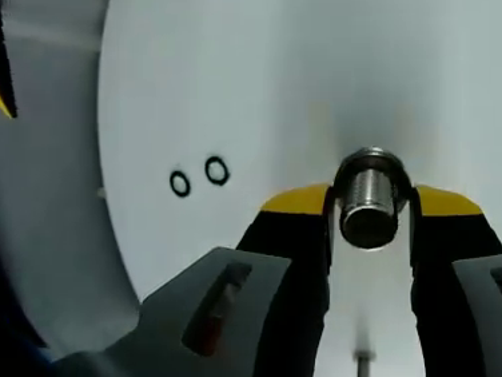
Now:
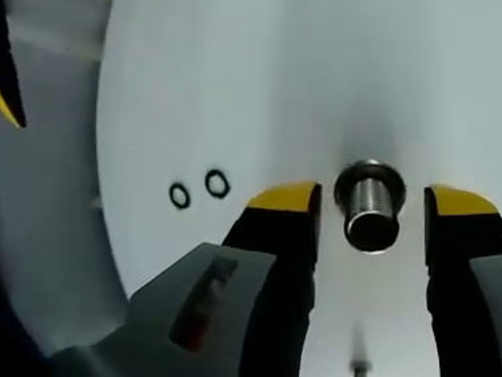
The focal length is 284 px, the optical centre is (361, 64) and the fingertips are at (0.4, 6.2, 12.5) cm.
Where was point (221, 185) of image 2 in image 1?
[221, 172]
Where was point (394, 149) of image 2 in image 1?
[398, 139]
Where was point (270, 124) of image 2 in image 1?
[269, 110]
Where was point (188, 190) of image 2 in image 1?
[189, 177]
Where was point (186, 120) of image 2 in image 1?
[184, 106]
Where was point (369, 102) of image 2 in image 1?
[371, 87]
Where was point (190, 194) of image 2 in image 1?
[190, 182]
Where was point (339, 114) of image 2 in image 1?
[340, 100]
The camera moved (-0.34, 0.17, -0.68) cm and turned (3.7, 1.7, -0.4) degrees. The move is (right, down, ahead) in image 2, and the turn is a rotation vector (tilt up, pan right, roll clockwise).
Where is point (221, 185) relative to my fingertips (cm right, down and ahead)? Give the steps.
Match in image 1: (221, 172)
Lens distortion: too large to triangulate
Depth: about 14.8 cm
Right of the camera: about -8.6 cm
Down from the camera: about 7.4 cm
From the fingertips = (right, down, depth) - fingertips = (-8.6, 7.4, 14.8) - (0.4, 6.2, 12.5) = (-9.0, 1.2, 2.3) cm
Would the fingertips close on that exact spot? no
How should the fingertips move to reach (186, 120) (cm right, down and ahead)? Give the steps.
Match in image 1: (184, 106)
Lens distortion: too large to triangulate
Depth: about 15.7 cm
Right of the camera: about -11.4 cm
Down from the camera: about 3.7 cm
From the fingertips = (right, down, depth) - fingertips = (-11.4, 3.7, 15.7) - (0.4, 6.2, 12.5) = (-11.8, -2.5, 3.2) cm
Would the fingertips close on that exact spot? no
